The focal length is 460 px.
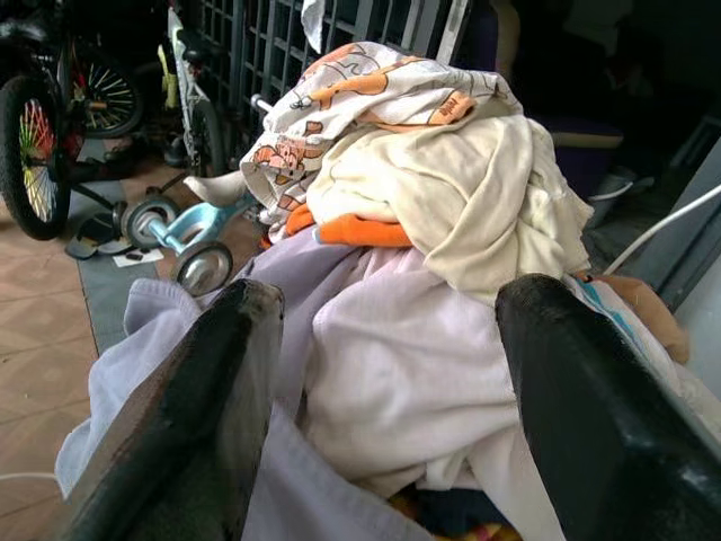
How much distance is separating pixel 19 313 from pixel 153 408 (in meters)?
1.329

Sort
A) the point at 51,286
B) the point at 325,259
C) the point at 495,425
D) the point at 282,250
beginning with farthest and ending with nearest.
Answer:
the point at 51,286
the point at 282,250
the point at 325,259
the point at 495,425

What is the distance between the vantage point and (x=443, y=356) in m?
0.248

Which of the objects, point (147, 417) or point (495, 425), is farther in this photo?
point (495, 425)

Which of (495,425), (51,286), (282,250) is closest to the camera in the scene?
(495,425)

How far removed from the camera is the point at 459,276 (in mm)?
260

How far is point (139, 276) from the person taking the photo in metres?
1.291

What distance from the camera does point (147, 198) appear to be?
132.8cm

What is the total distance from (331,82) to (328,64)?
2.1cm

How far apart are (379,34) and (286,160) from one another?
979 mm

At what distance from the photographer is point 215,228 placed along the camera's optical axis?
1.305 m

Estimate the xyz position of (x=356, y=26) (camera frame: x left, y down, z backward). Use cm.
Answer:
(1.1, -61.9, -118.9)

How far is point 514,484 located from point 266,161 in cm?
28.0

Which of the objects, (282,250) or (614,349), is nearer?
(614,349)

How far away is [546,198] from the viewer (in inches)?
11.35

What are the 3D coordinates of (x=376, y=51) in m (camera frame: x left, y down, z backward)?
(-0.014, -0.180, -0.386)

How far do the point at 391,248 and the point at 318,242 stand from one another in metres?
0.048

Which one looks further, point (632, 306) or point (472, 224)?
point (632, 306)

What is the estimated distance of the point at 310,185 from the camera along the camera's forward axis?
1.167 feet

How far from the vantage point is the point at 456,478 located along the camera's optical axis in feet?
0.765

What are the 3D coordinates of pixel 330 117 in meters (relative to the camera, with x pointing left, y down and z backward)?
(0.022, -0.109, -0.339)

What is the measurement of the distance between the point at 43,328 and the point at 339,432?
1139mm

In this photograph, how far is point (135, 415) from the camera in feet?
0.202
